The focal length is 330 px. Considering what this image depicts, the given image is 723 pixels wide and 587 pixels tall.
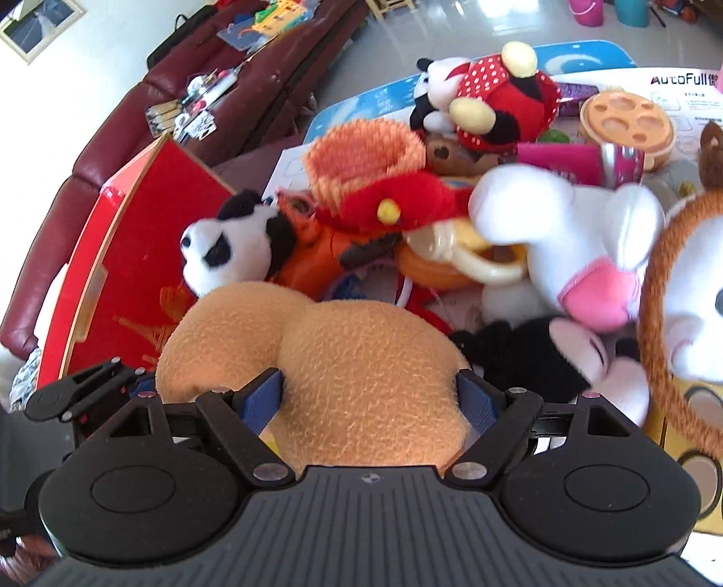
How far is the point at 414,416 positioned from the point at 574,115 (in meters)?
0.38

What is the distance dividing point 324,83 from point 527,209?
2058mm

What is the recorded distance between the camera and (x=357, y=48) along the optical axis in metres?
1.86

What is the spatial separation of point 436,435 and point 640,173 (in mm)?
228

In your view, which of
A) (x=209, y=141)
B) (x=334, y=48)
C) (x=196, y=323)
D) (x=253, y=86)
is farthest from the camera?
(x=334, y=48)

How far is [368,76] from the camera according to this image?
158.3cm

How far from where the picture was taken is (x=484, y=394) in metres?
0.10

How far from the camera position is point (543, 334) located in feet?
0.58

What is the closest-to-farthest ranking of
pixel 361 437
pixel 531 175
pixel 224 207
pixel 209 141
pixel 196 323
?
1. pixel 361 437
2. pixel 196 323
3. pixel 531 175
4. pixel 224 207
5. pixel 209 141

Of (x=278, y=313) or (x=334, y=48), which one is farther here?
(x=334, y=48)

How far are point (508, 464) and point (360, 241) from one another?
23.2cm

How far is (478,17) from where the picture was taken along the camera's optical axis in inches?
56.51

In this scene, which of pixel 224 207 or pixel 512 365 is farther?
pixel 224 207

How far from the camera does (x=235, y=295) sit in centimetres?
16.3

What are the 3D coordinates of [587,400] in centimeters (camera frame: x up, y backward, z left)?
(-3.1, -7.9, -6.1)

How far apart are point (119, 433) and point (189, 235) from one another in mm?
197

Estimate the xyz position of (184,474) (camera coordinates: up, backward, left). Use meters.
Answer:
(-0.035, -0.050, 0.036)

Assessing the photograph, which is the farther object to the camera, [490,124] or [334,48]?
[334,48]

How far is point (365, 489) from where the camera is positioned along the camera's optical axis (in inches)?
2.08

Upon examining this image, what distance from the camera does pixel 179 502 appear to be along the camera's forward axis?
4.3cm

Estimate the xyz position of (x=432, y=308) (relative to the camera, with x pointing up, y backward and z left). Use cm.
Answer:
(-1.3, -29.2, -5.2)

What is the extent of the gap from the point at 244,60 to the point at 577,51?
1966mm

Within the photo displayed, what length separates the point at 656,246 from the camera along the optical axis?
113 mm
